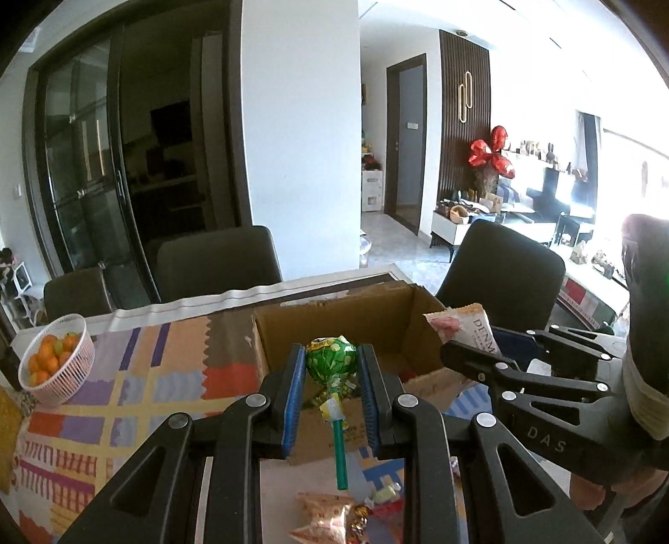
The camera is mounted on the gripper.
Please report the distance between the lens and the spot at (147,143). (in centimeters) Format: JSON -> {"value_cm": 239.1}
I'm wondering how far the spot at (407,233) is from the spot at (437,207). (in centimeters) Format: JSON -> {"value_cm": 60.3}
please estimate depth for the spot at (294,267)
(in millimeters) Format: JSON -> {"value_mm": 1490}
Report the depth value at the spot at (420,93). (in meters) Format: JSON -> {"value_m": 2.449}
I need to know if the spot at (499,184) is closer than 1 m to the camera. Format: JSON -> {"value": false}
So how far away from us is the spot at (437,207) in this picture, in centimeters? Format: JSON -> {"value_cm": 237.9}
